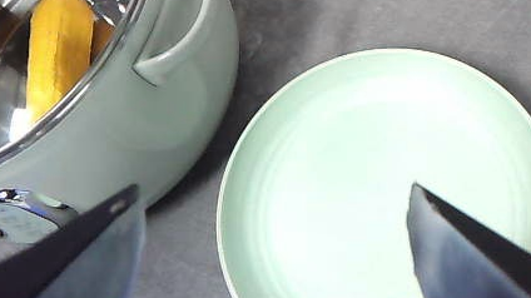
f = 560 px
> Left or right: which way does the plate at x=326, y=163 travel to reach the corn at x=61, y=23 in this shot?
left
> which way does the plate at x=326, y=163 move in the image to get to the corn, up or down?
up
